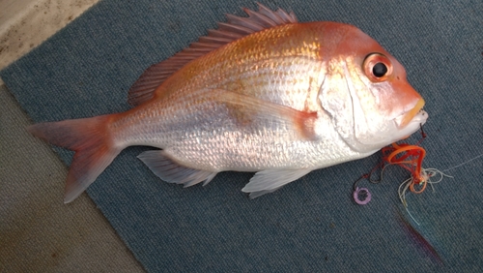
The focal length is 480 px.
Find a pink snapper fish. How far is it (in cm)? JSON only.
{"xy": [251, 106], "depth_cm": 43.3}
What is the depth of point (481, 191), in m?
0.511
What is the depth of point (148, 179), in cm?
52.2
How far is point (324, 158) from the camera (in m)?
0.443
